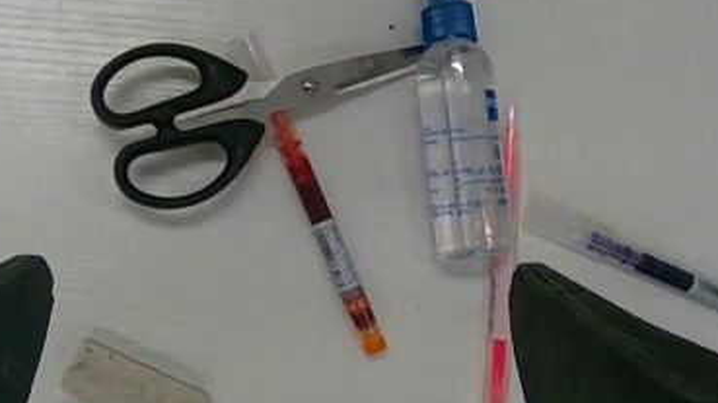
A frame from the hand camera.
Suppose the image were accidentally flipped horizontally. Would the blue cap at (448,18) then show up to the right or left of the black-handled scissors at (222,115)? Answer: left
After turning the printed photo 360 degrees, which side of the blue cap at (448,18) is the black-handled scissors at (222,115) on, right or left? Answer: left
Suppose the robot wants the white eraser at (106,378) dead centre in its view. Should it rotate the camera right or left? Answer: left
